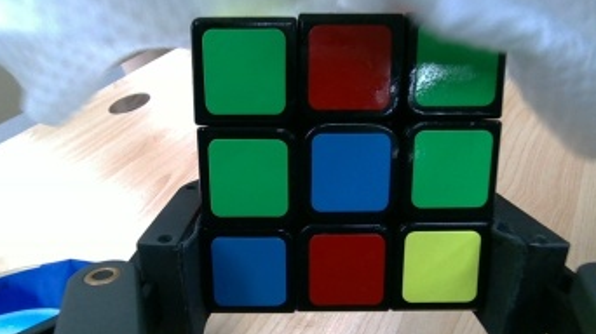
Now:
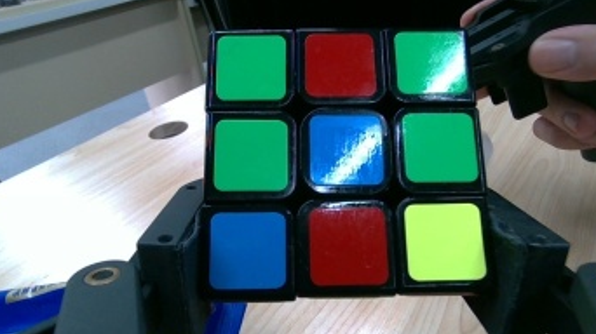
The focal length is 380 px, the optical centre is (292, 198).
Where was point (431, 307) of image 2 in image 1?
hidden
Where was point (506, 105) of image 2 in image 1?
hidden
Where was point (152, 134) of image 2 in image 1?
[113, 109]
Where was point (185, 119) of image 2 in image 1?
[148, 90]
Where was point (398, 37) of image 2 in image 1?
moved
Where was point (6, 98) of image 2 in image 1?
out of view
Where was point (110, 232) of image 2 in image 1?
[63, 215]
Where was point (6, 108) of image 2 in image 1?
out of view
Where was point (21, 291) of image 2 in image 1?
out of view
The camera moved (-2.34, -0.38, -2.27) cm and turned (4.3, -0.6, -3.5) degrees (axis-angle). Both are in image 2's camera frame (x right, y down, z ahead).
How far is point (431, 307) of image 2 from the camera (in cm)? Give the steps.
In image 1: hidden, so can't triangulate
Estimated depth ≈ 21.8 cm
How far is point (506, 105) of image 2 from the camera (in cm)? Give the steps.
In image 1: hidden, so can't triangulate
Estimated depth ≈ 40.9 cm
